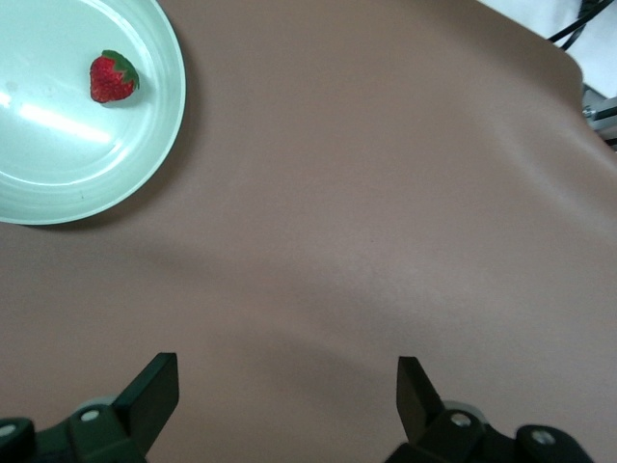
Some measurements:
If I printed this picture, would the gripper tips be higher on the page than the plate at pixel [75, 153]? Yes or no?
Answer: No.
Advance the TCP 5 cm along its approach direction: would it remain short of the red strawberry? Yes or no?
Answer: Yes.
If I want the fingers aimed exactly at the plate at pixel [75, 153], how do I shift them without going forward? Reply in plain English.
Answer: Lining the jaws up with the plate requires a translation of 16.6 cm left and 11.3 cm up.
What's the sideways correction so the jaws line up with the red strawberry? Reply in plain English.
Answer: The sideways correction needed to align the end effector with the red strawberry is 13.0 cm left.
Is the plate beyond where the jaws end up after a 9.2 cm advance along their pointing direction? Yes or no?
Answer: Yes.
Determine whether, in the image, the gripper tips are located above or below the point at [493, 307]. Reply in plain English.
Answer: In the image, the gripper tips are below the point at [493, 307].
